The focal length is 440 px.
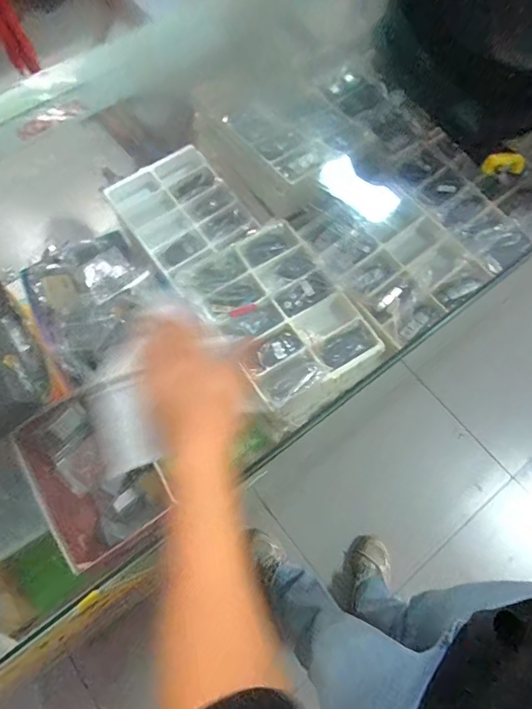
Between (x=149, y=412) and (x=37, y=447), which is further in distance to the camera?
(x=37, y=447)

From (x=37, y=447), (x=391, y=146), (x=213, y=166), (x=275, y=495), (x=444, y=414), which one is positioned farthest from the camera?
(x=275, y=495)

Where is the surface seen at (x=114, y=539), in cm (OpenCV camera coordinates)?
(-20.8, 25.5, 60.2)

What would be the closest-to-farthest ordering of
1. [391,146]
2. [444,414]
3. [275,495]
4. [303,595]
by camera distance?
[391,146] < [303,595] < [444,414] < [275,495]

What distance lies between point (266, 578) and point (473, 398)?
0.765m

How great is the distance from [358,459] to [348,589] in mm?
487

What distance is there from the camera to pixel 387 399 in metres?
1.371

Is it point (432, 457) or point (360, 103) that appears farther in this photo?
point (432, 457)

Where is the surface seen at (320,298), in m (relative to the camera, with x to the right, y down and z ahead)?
(0.073, -0.075, 0.582)

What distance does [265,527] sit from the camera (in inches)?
45.59

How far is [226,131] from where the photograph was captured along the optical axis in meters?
0.651

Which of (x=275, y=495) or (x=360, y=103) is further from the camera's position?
(x=275, y=495)

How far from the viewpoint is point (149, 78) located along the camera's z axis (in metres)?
1.466

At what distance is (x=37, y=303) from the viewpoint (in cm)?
66.7

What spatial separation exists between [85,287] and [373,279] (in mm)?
427

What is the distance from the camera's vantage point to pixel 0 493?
1.880 ft

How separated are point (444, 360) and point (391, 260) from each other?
722 millimetres

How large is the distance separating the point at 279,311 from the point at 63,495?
1.273 ft

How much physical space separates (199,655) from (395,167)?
2.149 feet

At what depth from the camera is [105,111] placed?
62.77 inches

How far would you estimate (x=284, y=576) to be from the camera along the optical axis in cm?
106.6

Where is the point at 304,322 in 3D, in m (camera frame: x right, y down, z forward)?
(0.051, -0.042, 0.573)

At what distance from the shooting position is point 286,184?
60.2 centimetres
